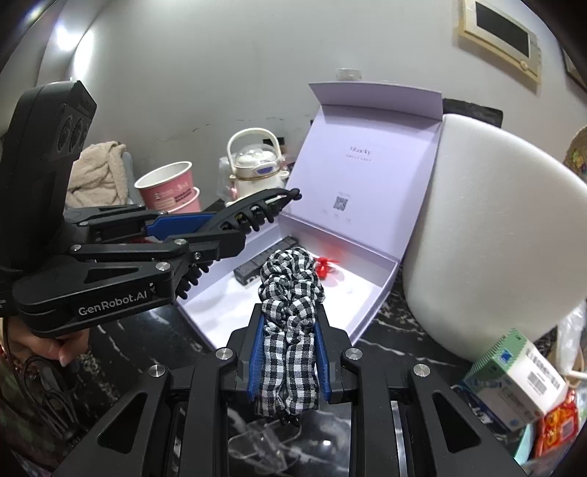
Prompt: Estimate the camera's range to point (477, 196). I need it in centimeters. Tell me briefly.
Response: It's roughly 15.2 centimetres from the lens.

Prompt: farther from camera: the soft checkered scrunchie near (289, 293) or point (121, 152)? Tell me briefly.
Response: Looks like point (121, 152).

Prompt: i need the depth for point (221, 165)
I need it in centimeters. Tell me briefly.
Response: The camera is 43.9 centimetres from point (221, 165).

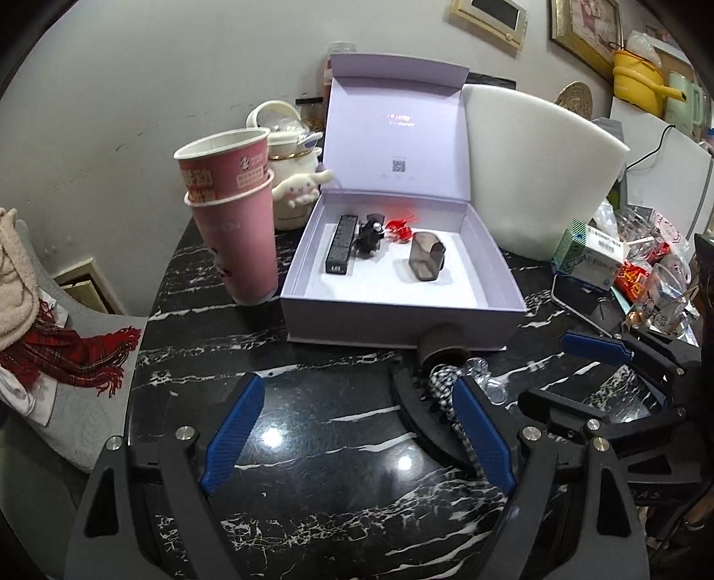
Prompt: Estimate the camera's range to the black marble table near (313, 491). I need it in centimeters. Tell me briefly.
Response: It's roughly 16.4 centimetres from the lens.

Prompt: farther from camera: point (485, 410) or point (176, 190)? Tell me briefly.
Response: Looks like point (176, 190).

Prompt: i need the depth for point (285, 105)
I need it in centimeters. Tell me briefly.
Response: The camera is 31.8 centimetres from point (285, 105).

